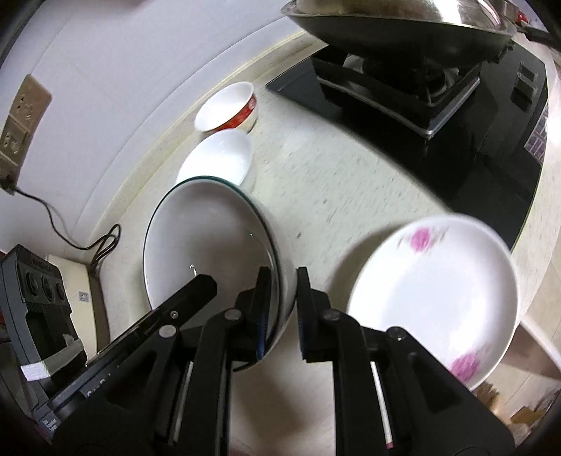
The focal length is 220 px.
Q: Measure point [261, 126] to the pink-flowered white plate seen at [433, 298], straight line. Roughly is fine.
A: 30 centimeters.
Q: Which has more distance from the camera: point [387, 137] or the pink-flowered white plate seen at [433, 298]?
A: Point [387, 137].
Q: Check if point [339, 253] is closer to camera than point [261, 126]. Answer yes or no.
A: Yes.
